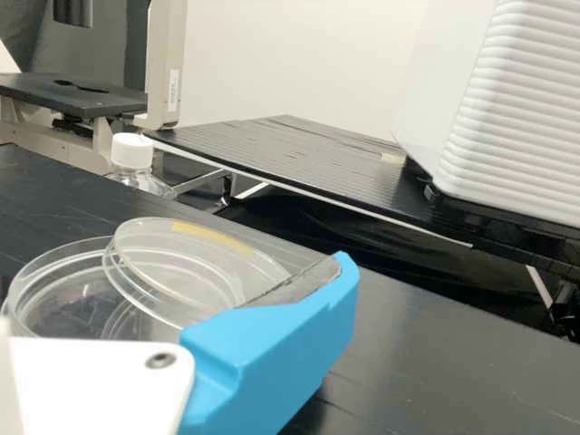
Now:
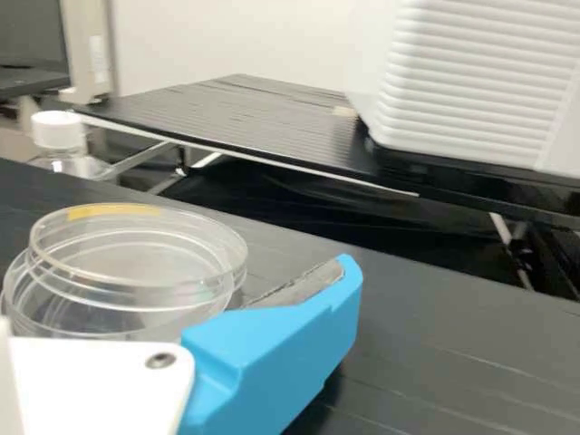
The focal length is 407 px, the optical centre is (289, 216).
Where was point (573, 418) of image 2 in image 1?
out of view
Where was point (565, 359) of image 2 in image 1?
out of view
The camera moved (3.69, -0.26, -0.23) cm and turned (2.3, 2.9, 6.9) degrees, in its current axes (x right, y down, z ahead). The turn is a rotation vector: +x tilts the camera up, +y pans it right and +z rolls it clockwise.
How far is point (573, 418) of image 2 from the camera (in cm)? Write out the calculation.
Match in image 1: out of view, so can't triangulate
Estimated depth ≈ 15.6 cm
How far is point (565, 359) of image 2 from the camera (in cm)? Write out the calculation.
Match in image 1: out of view, so can't triangulate
Estimated depth ≈ 18.5 cm
